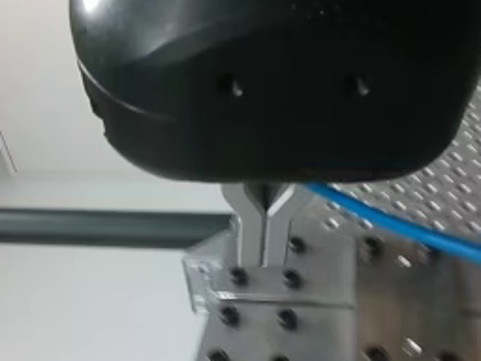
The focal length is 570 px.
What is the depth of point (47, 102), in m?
1.65
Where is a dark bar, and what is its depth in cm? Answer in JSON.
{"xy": [121, 230], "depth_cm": 43.0}
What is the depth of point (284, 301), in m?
0.30
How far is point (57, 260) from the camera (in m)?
1.50
